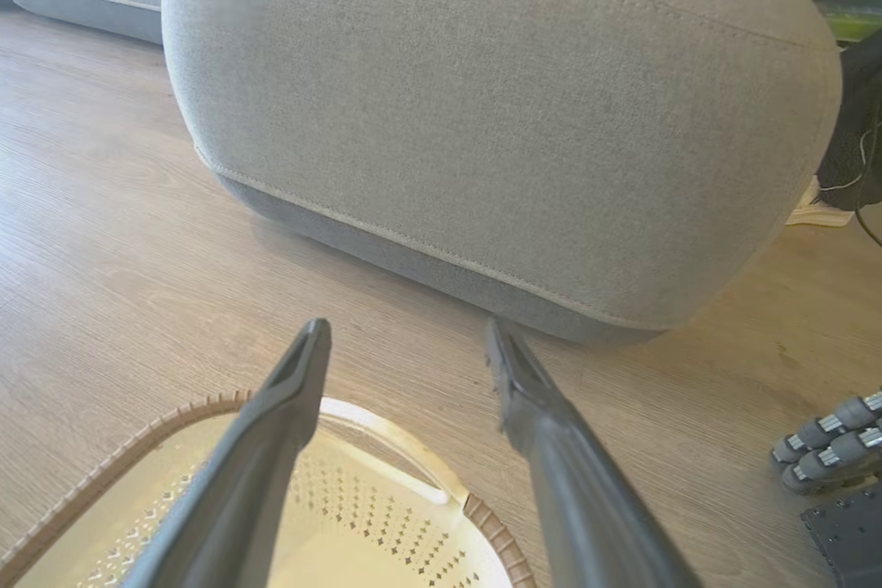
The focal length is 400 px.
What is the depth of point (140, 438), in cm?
20.7
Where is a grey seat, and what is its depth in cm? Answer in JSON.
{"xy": [512, 147], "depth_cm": 28.7}
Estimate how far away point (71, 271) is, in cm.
46.8
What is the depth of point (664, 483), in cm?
37.0
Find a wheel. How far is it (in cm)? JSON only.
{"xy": [855, 416], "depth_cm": 27.5}
